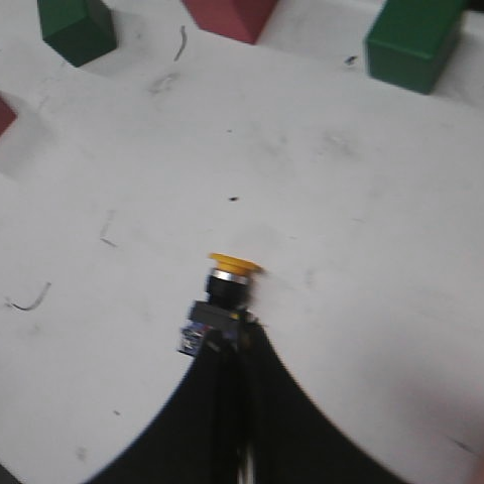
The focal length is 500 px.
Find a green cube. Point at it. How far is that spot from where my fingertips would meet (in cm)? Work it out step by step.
Where the fingertips would meet: pixel (238, 366), depth ≈ 11.7 cm
Green cube: pixel (413, 35), depth ≈ 32.4 cm
Ahead = object depth - fingertip depth = 32.4 - 11.7 = 20.7 cm
Right of the fingertips ≈ 11.9 cm
Down from the fingertips ≈ -15.8 cm
Distance = sqrt(ahead^2 + right^2 + down^2) = sqrt(20.7^2 + 11.9^2 + (-15.8)^2) = 28.6 cm
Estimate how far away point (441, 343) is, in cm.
32.5
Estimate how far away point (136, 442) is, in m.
0.072
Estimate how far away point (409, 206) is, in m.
0.350
